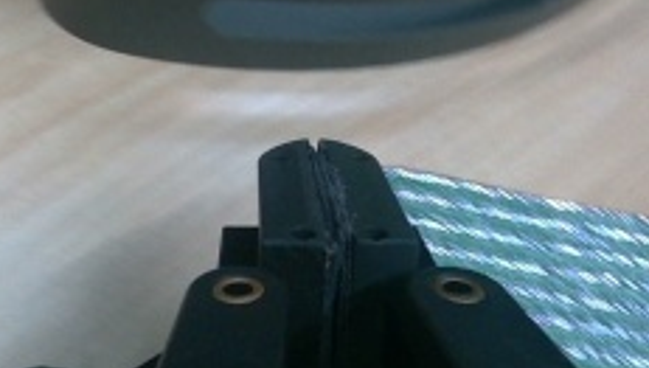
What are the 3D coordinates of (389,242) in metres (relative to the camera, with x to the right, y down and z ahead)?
(0.008, 0.008, 0.081)

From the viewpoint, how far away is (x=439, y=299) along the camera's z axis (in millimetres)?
74

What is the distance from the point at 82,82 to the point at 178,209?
4.5 centimetres

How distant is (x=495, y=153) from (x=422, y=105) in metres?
0.025

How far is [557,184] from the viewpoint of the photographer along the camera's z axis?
0.592ft

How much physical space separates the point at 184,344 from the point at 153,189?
0.291 ft

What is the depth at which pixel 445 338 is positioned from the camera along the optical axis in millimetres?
67

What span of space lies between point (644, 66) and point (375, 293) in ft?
0.571

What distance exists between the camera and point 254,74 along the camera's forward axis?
17.1cm

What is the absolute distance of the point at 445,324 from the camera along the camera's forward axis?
7.0cm

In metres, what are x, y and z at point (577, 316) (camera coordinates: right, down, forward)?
(0.058, 0.031, 0.150)

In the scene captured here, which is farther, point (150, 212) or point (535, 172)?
point (535, 172)

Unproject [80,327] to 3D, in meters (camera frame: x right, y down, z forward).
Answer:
(-0.053, 0.031, 0.127)

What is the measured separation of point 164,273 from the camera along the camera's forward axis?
13.7cm

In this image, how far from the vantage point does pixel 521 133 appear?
0.186 meters

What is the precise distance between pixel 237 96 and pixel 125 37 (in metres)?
0.034

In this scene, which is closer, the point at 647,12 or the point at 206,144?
the point at 206,144

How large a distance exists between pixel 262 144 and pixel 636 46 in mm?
140

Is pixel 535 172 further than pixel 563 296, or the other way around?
pixel 535 172

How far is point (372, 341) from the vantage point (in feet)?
0.276

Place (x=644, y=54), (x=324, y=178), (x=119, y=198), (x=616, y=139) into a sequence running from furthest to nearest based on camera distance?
1. (x=644, y=54)
2. (x=616, y=139)
3. (x=119, y=198)
4. (x=324, y=178)

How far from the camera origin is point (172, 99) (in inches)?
6.31

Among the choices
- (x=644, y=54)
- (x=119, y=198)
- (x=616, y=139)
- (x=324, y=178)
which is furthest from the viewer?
(x=644, y=54)
